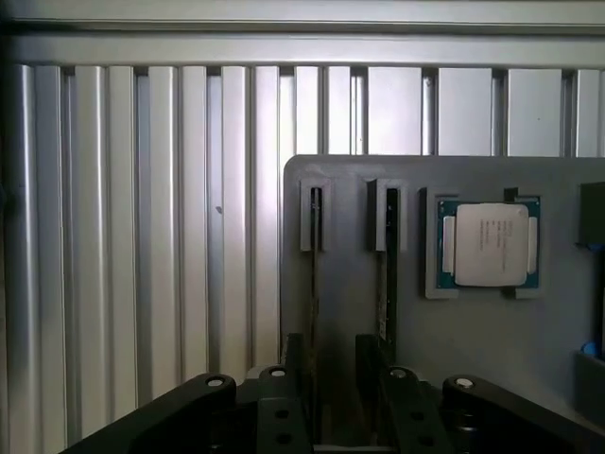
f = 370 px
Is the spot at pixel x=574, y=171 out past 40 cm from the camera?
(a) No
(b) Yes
(a)
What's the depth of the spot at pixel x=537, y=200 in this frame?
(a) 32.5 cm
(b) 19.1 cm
(b)
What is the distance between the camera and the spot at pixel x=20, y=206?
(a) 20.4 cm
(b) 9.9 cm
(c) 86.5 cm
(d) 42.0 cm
(a)
